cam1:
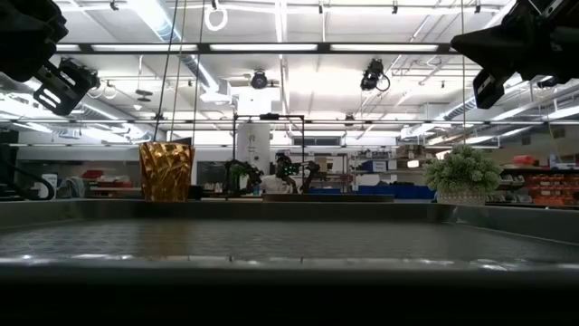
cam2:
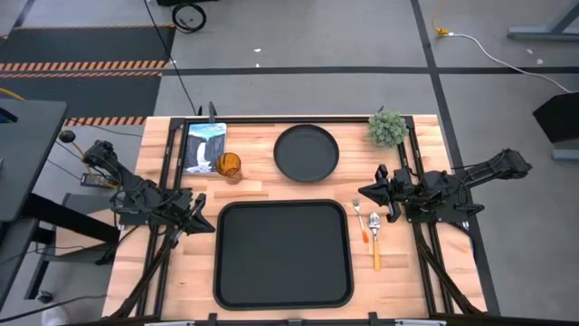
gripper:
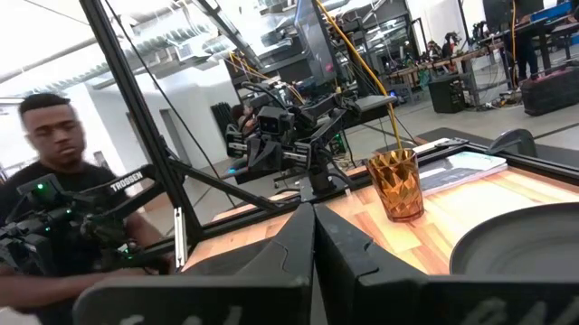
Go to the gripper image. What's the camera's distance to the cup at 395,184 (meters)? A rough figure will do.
0.50 m
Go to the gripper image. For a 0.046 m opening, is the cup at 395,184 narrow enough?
no
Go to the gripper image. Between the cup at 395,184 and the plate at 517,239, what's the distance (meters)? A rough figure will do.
0.18 m
